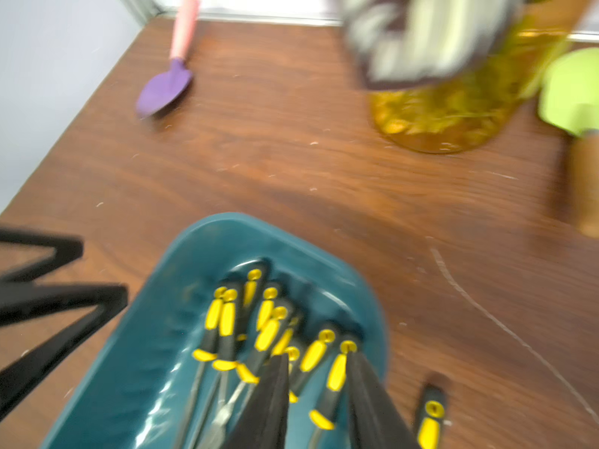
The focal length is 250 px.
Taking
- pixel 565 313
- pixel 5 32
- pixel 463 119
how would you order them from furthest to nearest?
pixel 5 32 > pixel 463 119 > pixel 565 313

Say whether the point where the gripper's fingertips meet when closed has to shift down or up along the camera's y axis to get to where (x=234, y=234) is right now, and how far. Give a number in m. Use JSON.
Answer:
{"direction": "up", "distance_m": 0.043}

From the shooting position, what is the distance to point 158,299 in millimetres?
198

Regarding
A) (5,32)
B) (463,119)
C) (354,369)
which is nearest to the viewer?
(354,369)

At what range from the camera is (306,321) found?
0.213 metres

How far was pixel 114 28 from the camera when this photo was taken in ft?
1.556

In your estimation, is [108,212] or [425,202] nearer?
[425,202]

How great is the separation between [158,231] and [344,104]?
0.257 meters

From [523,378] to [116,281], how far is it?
0.372 m

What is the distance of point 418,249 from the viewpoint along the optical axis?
216mm

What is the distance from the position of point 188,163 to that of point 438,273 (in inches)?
11.88

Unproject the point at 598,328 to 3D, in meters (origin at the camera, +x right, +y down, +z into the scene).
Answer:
(0.203, 0.066, 0.168)

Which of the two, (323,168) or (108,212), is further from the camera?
(108,212)

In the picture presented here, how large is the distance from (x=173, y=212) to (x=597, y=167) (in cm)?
38.6

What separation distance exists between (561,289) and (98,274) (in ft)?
1.426

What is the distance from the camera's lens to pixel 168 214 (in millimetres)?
299

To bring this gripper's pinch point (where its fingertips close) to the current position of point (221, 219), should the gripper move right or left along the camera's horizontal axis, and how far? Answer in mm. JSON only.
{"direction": "left", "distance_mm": 60}

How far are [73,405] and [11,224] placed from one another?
1.154 ft

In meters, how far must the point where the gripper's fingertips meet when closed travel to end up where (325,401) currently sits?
0.105

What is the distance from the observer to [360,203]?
24.5cm

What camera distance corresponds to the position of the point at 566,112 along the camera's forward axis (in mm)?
223

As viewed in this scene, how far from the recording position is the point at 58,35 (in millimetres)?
416

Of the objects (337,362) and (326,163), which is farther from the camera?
(326,163)

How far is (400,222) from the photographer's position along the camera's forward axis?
0.748 ft

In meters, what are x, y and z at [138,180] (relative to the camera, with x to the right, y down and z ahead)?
(-0.213, -0.054, 0.335)

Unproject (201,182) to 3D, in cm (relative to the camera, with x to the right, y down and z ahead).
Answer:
(-11.8, -4.8, 30.6)

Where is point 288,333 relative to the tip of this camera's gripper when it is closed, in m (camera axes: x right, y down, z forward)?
(-0.010, 0.028, 0.100)
